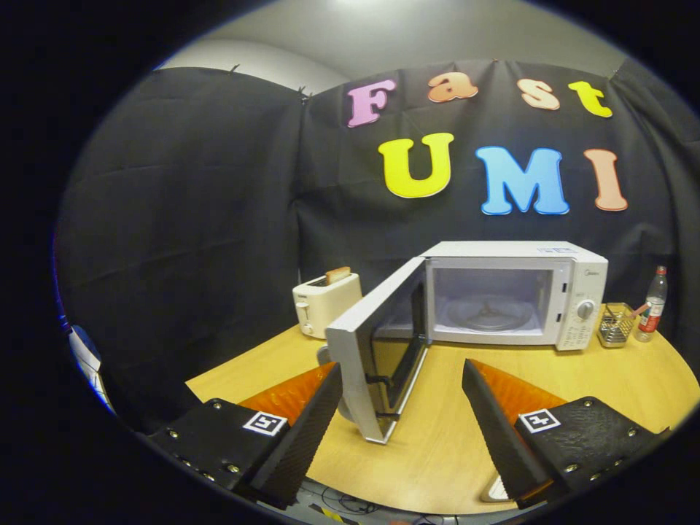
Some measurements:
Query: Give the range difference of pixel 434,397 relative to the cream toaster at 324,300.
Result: -289 mm
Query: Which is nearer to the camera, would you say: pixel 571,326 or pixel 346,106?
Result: pixel 571,326
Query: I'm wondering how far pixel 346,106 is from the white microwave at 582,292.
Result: 1304 mm
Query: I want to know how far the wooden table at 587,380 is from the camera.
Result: 208 mm
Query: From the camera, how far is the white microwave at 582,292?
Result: 275 mm
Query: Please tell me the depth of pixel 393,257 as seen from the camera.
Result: 964 mm
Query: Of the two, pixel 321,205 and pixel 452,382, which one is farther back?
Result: pixel 321,205
